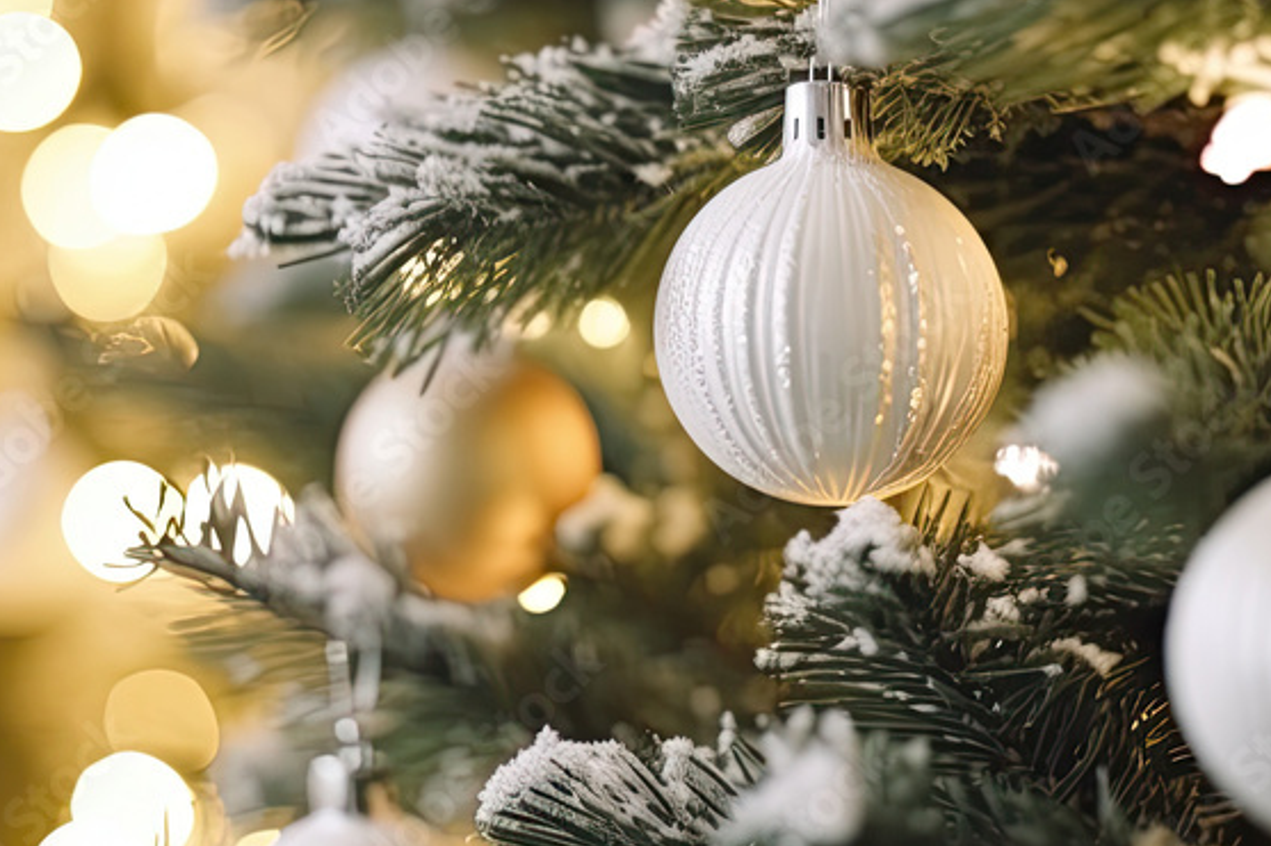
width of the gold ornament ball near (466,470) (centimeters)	6.0
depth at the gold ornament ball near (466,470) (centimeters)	52.2
